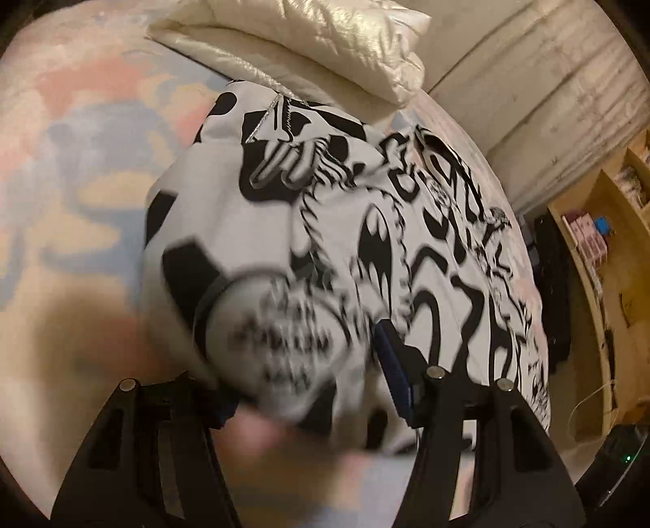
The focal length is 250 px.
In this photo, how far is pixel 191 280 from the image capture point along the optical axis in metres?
0.072

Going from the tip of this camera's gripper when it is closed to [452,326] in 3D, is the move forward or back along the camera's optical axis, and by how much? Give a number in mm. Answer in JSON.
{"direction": "forward", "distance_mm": 47}

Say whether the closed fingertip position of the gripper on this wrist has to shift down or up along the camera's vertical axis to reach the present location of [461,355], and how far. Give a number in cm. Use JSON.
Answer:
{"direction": "down", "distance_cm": 4.2}

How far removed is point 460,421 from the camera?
50 mm

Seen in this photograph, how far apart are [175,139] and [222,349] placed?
143 mm

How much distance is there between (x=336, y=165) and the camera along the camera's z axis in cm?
15.3

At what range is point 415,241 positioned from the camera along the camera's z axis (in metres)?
0.194

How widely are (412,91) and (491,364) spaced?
0.292 meters

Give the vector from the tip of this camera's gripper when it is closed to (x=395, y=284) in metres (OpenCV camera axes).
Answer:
(0.048, -0.018, 0.026)

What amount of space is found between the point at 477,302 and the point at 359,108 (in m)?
0.234

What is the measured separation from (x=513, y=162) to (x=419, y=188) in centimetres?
154.2

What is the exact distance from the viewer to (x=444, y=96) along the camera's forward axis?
1106 mm

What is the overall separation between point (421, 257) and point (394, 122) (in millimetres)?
334

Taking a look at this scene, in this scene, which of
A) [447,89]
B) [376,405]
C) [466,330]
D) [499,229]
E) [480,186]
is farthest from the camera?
[447,89]

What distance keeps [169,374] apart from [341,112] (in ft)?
0.801

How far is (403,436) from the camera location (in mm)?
103

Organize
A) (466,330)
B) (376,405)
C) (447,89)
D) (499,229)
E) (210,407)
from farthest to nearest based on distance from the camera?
(447,89)
(499,229)
(466,330)
(376,405)
(210,407)

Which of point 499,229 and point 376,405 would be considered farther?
point 499,229

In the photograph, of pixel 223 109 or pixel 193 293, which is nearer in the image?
pixel 193 293

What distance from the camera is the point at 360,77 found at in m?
0.196

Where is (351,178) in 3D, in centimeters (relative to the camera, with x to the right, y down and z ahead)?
(2.0, -5.4, 16.3)

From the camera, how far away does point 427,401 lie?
2.66 inches

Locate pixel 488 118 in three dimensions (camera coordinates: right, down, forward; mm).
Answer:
(995, -840, 1074)

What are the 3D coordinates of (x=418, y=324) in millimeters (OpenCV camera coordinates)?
(65, 44, 156)

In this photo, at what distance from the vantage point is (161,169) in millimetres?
122

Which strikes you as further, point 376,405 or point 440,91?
point 440,91

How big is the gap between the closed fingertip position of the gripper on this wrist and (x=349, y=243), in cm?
4.7
